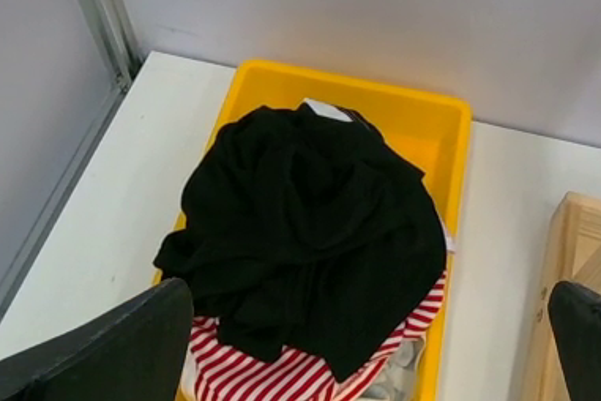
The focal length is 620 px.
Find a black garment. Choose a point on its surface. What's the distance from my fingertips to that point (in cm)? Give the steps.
Where the fingertips would meet: at (376, 297), depth ≈ 14.9 cm
Black garment: at (309, 243), depth ≈ 41.3 cm
Ahead = object depth - fingertip depth = 41.3 - 14.9 = 26.4 cm
Right of the fingertips ≈ -4.8 cm
Down from the fingertips ≈ -0.1 cm
Total distance = sqrt(ahead^2 + right^2 + down^2) = sqrt(26.4^2 + (-4.8)^2 + (-0.1)^2) = 26.8 cm
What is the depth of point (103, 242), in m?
0.59
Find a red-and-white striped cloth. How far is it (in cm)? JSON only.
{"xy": [292, 393], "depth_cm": 44.1}
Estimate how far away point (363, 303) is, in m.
0.44
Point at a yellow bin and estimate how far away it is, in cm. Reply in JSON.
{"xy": [425, 125], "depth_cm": 66.8}
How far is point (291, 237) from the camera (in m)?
0.41
